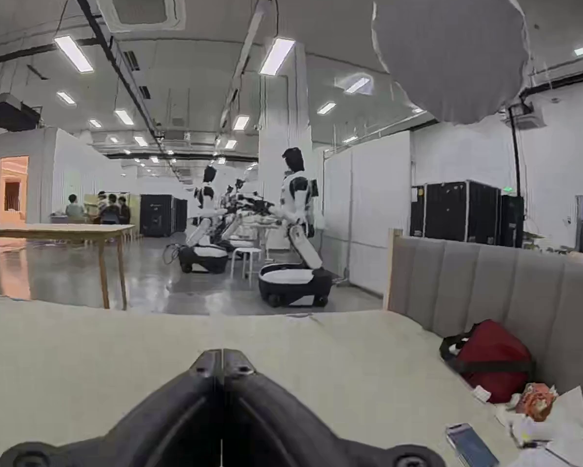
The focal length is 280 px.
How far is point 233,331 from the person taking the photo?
925mm

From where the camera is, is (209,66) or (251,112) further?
(251,112)

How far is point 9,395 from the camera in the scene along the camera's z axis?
29.5 cm

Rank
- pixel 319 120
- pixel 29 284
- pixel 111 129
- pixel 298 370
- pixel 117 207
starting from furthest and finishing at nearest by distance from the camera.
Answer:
pixel 319 120 → pixel 111 129 → pixel 117 207 → pixel 29 284 → pixel 298 370

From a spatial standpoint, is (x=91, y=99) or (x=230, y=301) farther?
(x=91, y=99)

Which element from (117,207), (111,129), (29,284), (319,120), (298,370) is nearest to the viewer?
(298,370)

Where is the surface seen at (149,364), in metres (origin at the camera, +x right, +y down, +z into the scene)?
(-0.360, 0.354, 0.612)

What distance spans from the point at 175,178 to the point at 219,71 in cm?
328.4

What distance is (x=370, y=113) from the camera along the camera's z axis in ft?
27.39

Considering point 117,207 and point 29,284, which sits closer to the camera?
point 29,284

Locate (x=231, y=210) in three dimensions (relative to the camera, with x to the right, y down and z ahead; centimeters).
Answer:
(-82.9, -32.2, 382.1)

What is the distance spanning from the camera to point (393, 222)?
2.86 meters

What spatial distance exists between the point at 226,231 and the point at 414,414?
15.604 feet

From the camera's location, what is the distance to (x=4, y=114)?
3443 millimetres

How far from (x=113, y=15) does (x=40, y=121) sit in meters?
5.04

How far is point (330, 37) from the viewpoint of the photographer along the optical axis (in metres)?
5.41

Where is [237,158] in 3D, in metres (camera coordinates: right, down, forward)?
(-1.512, -2.180, 7.730)

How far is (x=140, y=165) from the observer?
7037 millimetres

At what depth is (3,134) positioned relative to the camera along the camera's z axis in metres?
4.12

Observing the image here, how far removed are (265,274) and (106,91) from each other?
23.255ft

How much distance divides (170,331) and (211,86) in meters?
7.85

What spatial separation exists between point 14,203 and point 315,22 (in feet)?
28.18

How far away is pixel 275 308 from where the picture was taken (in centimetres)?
252.4
